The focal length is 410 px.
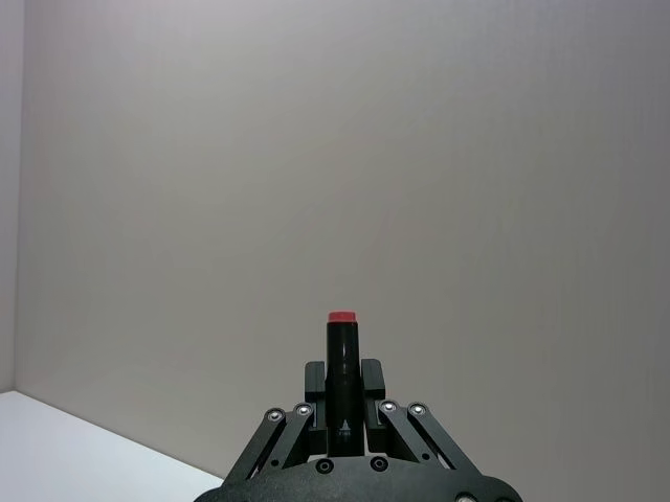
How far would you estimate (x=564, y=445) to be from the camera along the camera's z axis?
12.55 inches

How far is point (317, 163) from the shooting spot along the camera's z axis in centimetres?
42.9

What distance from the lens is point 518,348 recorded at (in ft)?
1.100

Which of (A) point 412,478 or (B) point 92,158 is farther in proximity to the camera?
(B) point 92,158

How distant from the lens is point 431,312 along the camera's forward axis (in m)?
0.372

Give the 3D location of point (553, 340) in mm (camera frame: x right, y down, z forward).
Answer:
(174, 70, 323)

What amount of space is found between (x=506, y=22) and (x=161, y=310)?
1.647 feet

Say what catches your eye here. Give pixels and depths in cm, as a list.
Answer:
- pen [340,350]: 15.5 cm

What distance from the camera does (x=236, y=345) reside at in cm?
48.7

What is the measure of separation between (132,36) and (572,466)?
27.71 inches

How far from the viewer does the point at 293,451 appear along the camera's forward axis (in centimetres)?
11.7

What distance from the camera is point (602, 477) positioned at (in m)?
0.307

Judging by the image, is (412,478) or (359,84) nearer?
(412,478)

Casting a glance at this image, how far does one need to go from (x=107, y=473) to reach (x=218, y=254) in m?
0.294

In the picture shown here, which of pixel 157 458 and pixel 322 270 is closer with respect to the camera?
pixel 322 270

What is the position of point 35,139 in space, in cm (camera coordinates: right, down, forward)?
(-50.9, -19.3, 70.0)

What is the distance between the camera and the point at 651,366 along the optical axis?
0.292m

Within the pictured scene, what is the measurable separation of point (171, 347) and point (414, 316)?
1.096 ft
